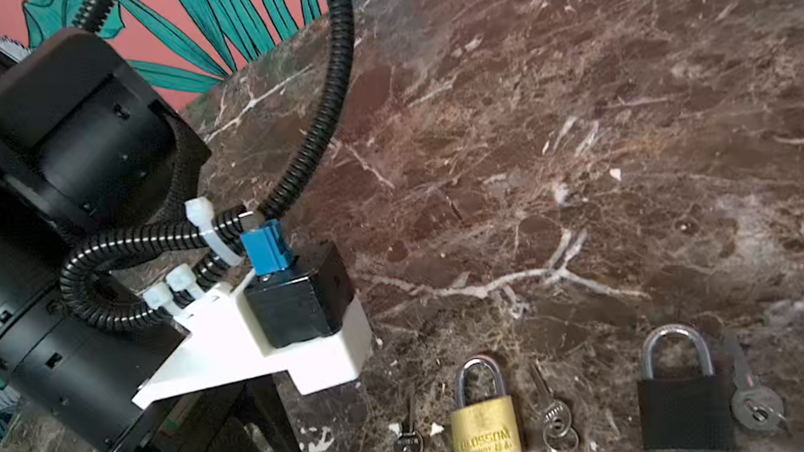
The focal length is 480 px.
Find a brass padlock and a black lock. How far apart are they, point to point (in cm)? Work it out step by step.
Brass padlock: pixel (484, 427), depth ≈ 23.6 cm
Black lock: pixel (687, 412), depth ≈ 18.8 cm
Gap in the image plane ≈ 7.5 cm
Depth gap = 23.6 − 18.8 = 4.8 cm
Straight-line distance = √(gap in the image plane² + depth gap²) = √(7.5² + 4.8²) = 8.9 cm
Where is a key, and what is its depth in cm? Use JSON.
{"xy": [757, 404], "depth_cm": 18.4}
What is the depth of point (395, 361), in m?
0.30
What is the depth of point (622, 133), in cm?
27.0
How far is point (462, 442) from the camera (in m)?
0.24
